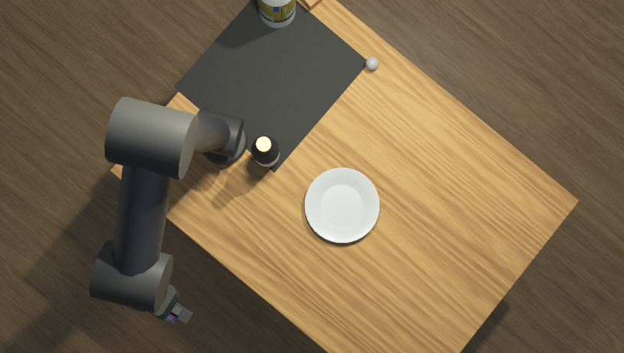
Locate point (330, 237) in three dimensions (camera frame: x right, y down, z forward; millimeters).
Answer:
(44, 144, 1490)

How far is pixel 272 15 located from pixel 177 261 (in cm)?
110.4

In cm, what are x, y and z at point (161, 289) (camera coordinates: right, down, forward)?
(-21.7, 16.2, 91.6)

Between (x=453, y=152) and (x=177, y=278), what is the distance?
1.152 meters

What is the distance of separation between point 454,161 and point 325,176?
317 mm

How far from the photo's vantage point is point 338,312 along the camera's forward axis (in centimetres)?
149.9

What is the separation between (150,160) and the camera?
0.783 meters

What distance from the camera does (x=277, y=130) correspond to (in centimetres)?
152.3

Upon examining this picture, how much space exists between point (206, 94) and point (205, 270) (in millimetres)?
900

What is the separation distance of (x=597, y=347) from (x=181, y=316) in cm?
176.4

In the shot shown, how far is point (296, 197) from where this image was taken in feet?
4.966

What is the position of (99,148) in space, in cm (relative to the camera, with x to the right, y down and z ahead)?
(-75.3, -10.0, 225.6)

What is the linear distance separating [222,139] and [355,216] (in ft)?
1.412

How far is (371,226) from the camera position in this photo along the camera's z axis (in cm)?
149.3

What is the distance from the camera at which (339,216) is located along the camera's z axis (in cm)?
151.1

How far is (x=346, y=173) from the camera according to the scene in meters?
1.506

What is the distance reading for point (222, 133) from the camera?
1.222m

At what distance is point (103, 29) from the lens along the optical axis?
7.502 feet
